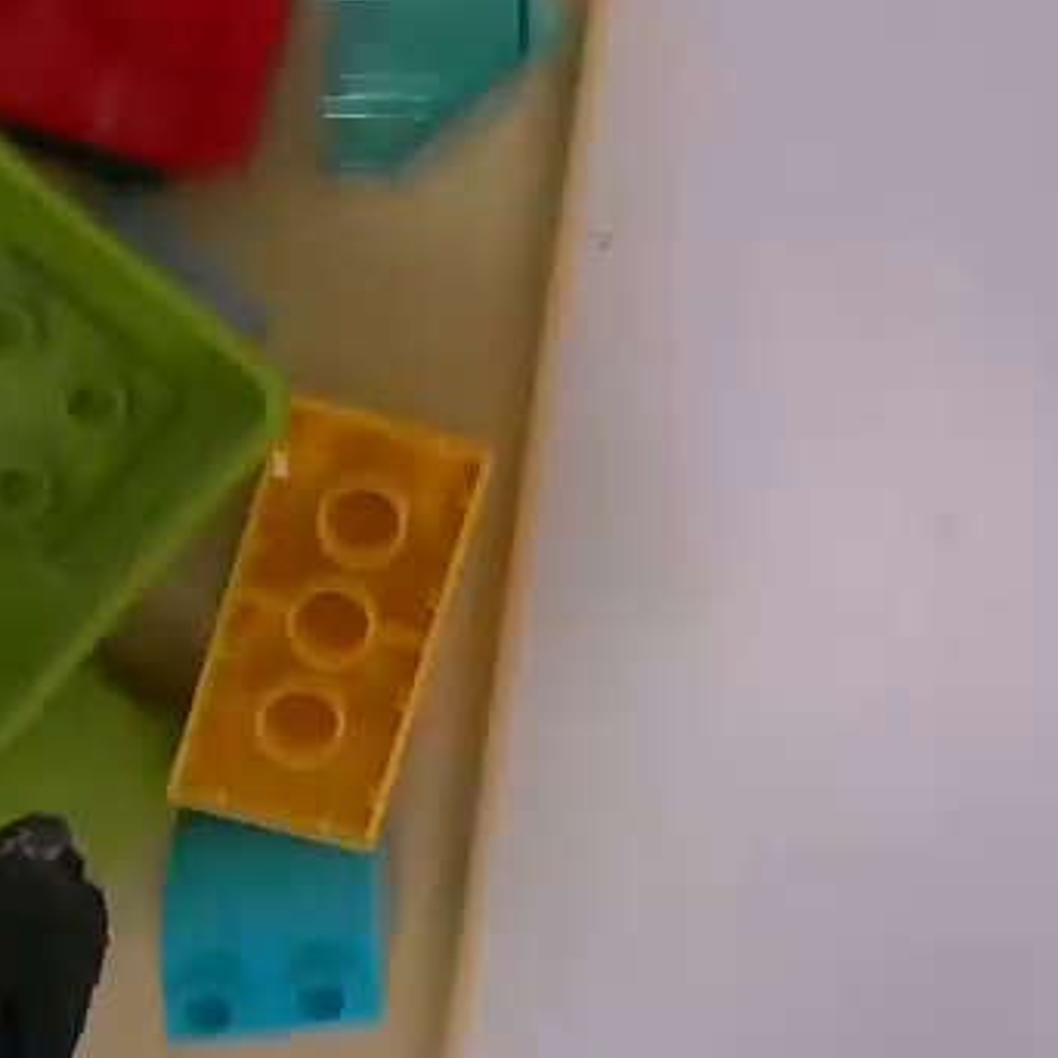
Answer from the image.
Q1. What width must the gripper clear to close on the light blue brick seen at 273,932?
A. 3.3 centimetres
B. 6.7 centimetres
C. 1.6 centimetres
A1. A. 3.3 centimetres

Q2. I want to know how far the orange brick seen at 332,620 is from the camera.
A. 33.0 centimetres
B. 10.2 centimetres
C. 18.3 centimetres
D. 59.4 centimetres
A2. C. 18.3 centimetres

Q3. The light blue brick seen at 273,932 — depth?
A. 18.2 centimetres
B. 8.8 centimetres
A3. A. 18.2 centimetres

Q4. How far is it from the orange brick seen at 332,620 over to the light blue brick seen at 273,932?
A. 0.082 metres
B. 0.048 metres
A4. B. 0.048 metres

